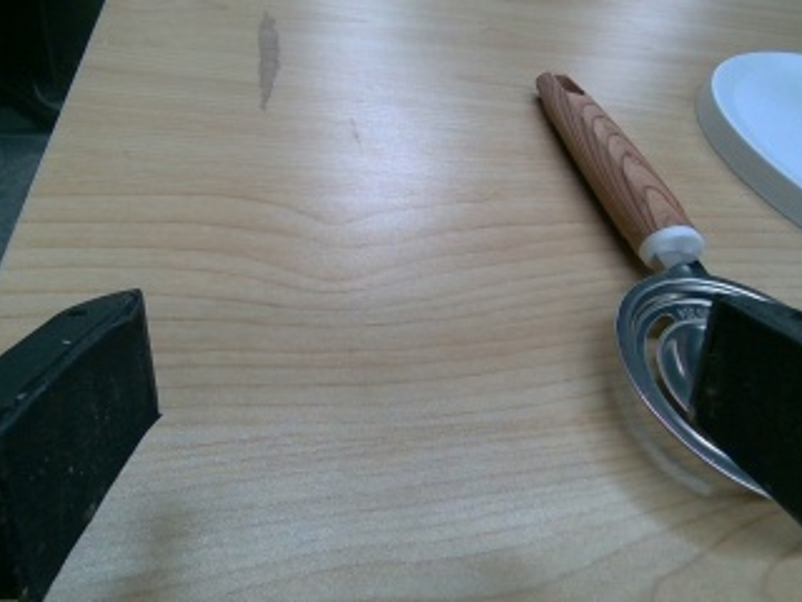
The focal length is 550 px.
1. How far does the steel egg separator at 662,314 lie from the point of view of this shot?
15.7 centimetres.
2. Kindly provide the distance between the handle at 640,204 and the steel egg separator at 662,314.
4.2 centimetres.
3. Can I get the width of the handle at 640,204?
1.9 centimetres.
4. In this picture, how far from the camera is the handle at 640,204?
17.8 centimetres.
